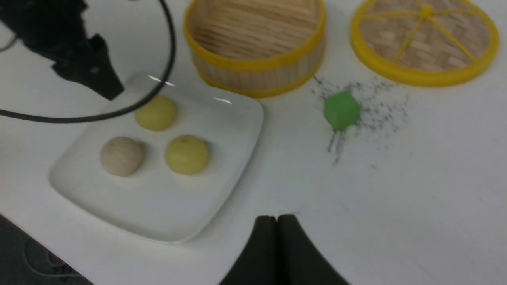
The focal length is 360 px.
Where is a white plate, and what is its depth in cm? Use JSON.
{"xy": [161, 204], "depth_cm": 44.5}
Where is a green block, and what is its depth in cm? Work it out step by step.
Location: (342, 107)
Edges: (326, 119), (357, 101)
Span in pixels = sqrt((357 - 326)^2 + (119 - 101)^2) = 36 px
Actual span: about 4.7 cm
Depth = focal length * actual span / span in pixels = 360 * 4.7 / 36 = 47.0 cm
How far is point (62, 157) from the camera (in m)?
0.501
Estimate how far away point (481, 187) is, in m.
0.421
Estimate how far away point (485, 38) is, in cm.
53.2
